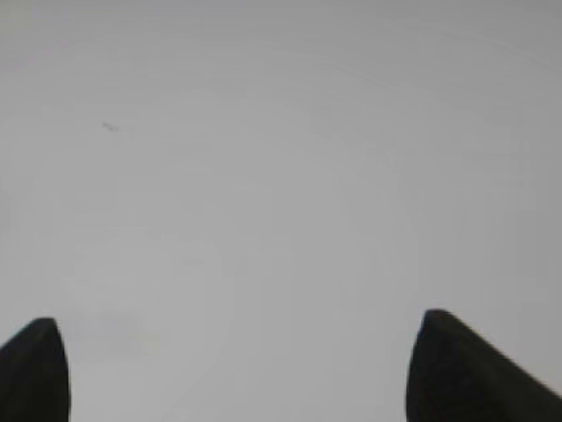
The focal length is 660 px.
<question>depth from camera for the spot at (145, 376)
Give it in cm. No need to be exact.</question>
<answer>~33 centimetres.</answer>
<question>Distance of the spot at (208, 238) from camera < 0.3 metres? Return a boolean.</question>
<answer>False</answer>
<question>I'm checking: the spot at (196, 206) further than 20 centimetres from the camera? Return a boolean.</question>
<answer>True</answer>
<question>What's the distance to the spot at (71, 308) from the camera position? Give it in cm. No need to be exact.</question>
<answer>~36 centimetres.</answer>
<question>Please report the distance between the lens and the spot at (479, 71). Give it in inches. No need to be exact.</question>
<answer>~20 inches.</answer>
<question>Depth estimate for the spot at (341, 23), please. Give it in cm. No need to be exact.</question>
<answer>~54 centimetres.</answer>
